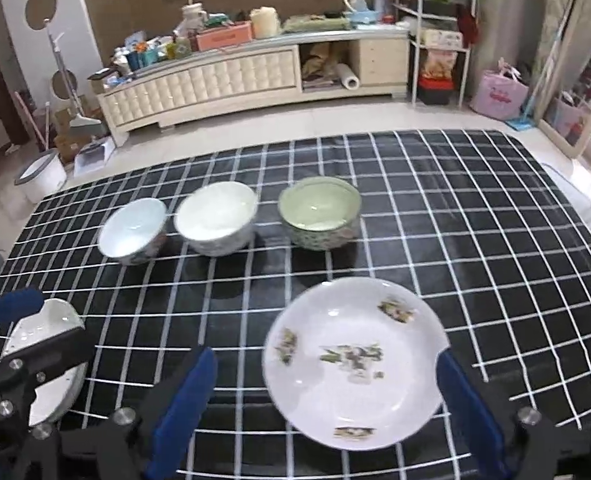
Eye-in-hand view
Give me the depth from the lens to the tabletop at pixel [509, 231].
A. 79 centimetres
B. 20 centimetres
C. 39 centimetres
C. 39 centimetres

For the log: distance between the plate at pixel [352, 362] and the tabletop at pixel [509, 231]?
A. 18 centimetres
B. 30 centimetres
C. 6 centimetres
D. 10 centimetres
B. 30 centimetres

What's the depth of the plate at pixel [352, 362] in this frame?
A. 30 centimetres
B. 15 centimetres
A. 30 centimetres

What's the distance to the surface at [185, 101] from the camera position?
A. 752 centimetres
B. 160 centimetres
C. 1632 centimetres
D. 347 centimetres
B. 160 centimetres

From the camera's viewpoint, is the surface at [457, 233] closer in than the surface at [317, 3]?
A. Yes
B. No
A. Yes

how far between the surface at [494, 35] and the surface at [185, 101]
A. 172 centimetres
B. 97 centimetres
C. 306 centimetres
A. 172 centimetres

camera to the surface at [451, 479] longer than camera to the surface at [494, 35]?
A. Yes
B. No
B. No

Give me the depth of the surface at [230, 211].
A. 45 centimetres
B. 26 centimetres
A. 45 centimetres

